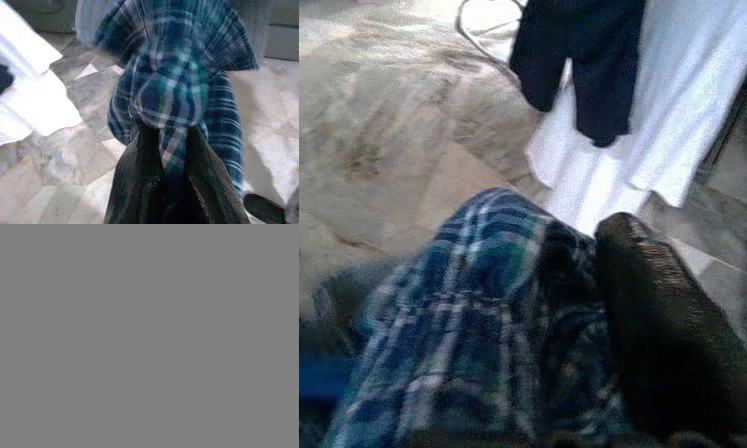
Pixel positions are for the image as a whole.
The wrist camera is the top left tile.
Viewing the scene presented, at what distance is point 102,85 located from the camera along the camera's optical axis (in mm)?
991

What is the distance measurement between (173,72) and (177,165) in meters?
0.032

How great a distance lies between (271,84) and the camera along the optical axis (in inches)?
32.46

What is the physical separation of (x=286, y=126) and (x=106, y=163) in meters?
0.724

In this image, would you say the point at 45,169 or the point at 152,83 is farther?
the point at 45,169

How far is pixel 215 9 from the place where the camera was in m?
0.092

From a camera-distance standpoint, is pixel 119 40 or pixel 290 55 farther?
pixel 290 55

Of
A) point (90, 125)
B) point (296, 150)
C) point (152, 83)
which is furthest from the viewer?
point (90, 125)

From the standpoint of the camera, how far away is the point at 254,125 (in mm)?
745

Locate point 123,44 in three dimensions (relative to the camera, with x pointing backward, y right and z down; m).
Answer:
(-0.114, -0.016, -0.041)

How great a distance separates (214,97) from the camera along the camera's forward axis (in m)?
0.141

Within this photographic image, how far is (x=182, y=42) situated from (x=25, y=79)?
2.518 ft

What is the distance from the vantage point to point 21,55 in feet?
2.022

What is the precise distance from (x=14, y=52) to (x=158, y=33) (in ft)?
2.302

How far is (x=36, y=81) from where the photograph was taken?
700mm

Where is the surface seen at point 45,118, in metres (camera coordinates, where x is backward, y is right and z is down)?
(-0.828, -0.459, 0.034)

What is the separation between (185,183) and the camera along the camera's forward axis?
0.060 meters
